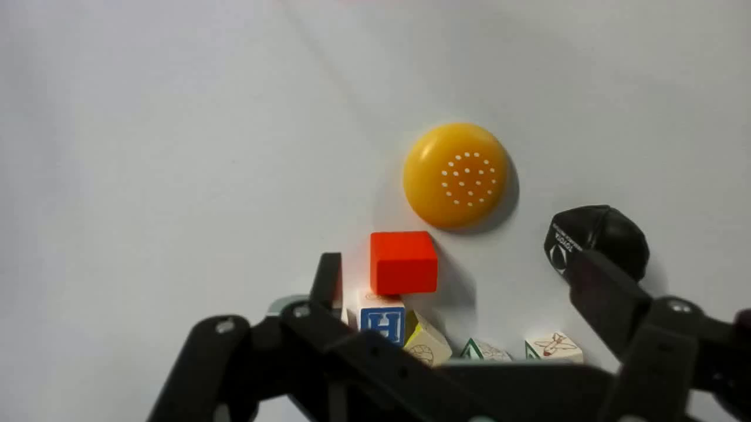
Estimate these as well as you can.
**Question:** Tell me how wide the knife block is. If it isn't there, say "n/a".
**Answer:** n/a

**Question:** Point to the plain red block. If it isn't there, say "n/a".
**Answer:** [404, 262]

